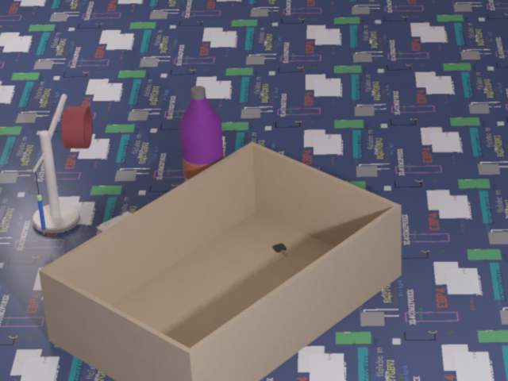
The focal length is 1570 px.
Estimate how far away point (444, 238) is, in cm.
329.6
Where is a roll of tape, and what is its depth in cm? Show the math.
Position in the image: (77, 127)
Edge pixels: (77, 106), (77, 148)
Apparent size = 148 - 106 = 42 px
Real size ≈ 9.1 cm
Distance from the camera = focal length * real size / apparent size = 1570 * 9.1 / 42 = 340.2 cm
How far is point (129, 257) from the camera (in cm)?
314.4
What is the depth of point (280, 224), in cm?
336.5
